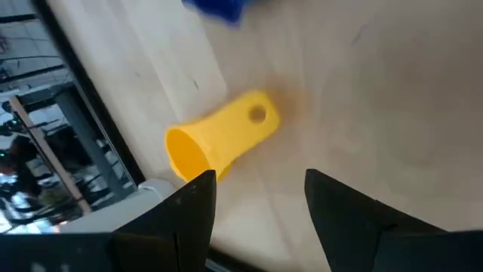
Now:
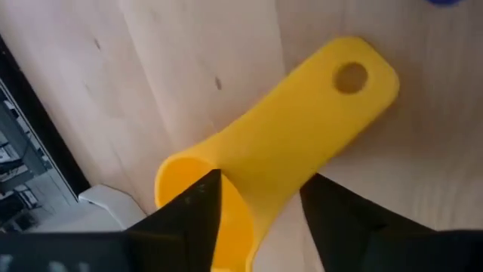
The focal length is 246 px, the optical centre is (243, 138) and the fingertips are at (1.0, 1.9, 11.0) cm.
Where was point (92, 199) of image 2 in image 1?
[145, 185]
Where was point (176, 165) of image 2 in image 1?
[175, 134]
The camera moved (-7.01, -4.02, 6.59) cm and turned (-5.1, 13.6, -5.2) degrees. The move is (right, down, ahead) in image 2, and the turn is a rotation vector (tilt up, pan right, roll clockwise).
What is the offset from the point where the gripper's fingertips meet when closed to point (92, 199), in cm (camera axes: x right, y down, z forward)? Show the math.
Same point in image 1: (145, 185)
Lens distortion: small
With the camera's turn undone = (145, 185) rotated by (5.1, -13.6, 5.2) degrees = (67, 154)
Shift in y = 154 - 199 = -45 px
Pixels from centre = 154 - 138 = 16 px
Depth = (focal length × move down - pixels from centre × move ahead) / shift = (246 × (-4.02) - 16 × 6.59) / (-45) = (-988.92 - 105.44) / (-45) = -1094.36 / (-45) = 24.3 cm
Right of the camera ≈ -15.2 cm
Down from the camera ≈ 6.1 cm
Offset = (right, down, depth) - fingertips = (-15.2, 6.1, 24.3) - (1.0, 1.9, 11.0) = (-16.2, 4.2, 13.3) cm
Between the fingers? no
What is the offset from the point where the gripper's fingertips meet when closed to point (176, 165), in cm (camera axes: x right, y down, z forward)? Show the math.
Same point in image 1: (175, 134)
Lens distortion: small
With the camera's turn undone = (175, 134) rotated by (5.1, -13.6, 5.2) degrees = (107, 101)
Shift in x = 107 - 176 = -69 px
Pixels from centre = 107 - 243 = -136 px
Depth = (focal length × move right - pixels from centre × move ahead) / shift = (246 × (-7.01) - (-136) × 6.59) / (-69) = (-1724.46 - (-896.24)) / (-69) = -828.22 / (-69) = 12.0 cm
Right of the camera = (x - centre x) × depth / focal length = (176 - 243) × 12.0 / 246 = -3.3 cm
Down from the camera = (y - centre y) × depth / focal length = (165 - 138) × 12.0 / 246 = 1.3 cm
Offset = (right, down, depth) - fingertips = (-3.3, 1.3, 12.0) - (1.0, 1.9, 11.0) = (-4.3, -0.6, 1.0) cm
Between the fingers? maybe
